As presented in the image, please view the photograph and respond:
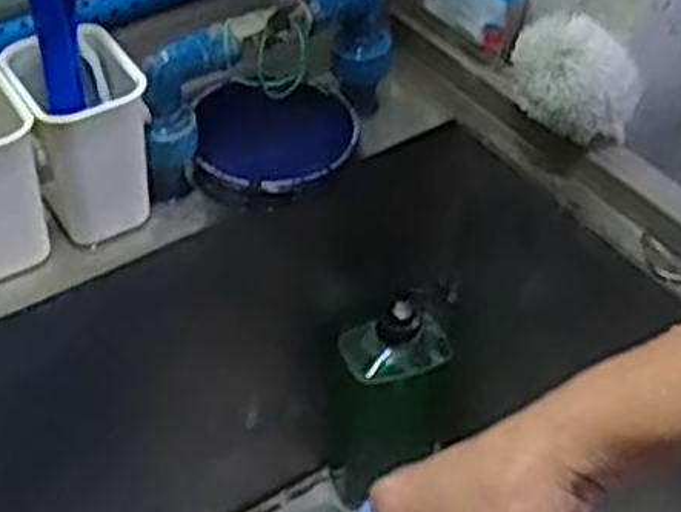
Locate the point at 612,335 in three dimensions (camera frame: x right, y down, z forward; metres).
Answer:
(0.187, 0.055, 0.735)

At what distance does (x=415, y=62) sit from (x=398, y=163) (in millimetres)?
86

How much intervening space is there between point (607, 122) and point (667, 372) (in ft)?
1.04

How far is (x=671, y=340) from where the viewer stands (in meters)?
0.42

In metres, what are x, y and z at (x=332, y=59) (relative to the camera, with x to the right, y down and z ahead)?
(-0.006, -0.142, 0.758)

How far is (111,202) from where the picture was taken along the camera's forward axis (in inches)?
26.06

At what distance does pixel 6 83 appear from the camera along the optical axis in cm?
61.0

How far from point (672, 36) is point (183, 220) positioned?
36.5 centimetres

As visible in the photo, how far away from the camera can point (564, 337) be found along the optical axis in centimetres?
78.4

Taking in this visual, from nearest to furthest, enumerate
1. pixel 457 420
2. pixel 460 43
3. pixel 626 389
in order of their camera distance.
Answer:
pixel 626 389, pixel 460 43, pixel 457 420

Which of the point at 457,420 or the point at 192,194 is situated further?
the point at 457,420

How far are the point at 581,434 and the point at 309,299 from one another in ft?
1.58

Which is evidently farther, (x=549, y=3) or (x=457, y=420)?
(x=457, y=420)

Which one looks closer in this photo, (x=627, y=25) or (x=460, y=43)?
(x=627, y=25)

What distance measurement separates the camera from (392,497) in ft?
1.47

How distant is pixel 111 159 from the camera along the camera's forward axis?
0.64 meters

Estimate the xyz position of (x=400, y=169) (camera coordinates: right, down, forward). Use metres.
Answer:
(0.046, -0.067, 0.813)

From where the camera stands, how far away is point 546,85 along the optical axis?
67.5cm

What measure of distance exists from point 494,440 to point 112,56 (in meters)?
0.36

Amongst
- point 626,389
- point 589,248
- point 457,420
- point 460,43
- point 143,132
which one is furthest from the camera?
point 457,420

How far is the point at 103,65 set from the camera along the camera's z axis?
659mm

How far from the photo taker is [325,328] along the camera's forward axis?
89.1 cm

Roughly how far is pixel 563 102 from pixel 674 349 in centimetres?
29.4
